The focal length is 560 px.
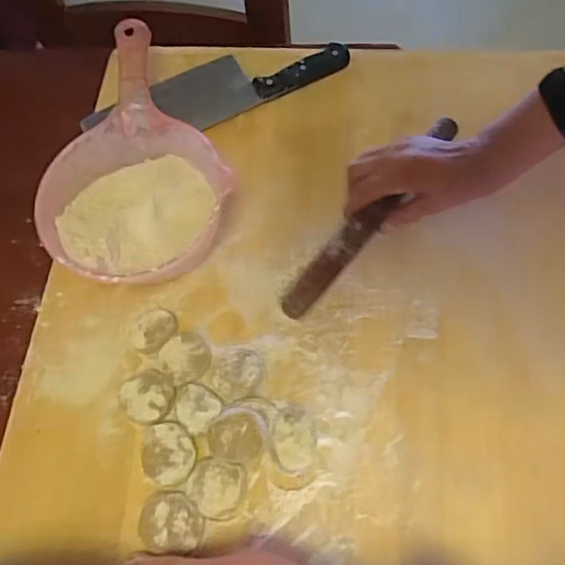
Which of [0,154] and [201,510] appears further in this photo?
[0,154]

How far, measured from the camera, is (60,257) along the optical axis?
0.477 m

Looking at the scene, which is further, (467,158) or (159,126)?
(159,126)

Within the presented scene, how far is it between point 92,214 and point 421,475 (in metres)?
0.366

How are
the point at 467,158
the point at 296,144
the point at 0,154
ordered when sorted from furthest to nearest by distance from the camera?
1. the point at 0,154
2. the point at 296,144
3. the point at 467,158

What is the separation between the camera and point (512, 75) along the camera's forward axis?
1.903 feet

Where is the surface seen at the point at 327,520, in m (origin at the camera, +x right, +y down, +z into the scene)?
(0.039, 0.186, 0.459)

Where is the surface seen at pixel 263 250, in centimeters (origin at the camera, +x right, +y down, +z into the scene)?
(-1.6, -3.3, 54.4)

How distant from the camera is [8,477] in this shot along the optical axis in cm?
50.8

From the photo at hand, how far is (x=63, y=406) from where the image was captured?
518mm

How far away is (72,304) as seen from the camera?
1.793 feet

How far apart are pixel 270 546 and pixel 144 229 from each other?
0.289m

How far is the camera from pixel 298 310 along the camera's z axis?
1.574ft

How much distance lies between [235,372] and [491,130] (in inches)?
11.80

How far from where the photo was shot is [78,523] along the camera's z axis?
0.487 m

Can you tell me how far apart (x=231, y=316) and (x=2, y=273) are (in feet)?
0.847

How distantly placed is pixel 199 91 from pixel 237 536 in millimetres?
437

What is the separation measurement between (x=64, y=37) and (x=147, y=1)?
153 millimetres

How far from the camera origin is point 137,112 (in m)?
0.523

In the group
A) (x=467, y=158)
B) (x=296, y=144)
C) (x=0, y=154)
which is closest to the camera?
(x=467, y=158)

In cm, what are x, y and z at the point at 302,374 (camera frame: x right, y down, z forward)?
(2.1, 7.8, 50.0)

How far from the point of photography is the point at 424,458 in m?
0.461

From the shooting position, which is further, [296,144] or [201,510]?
[296,144]
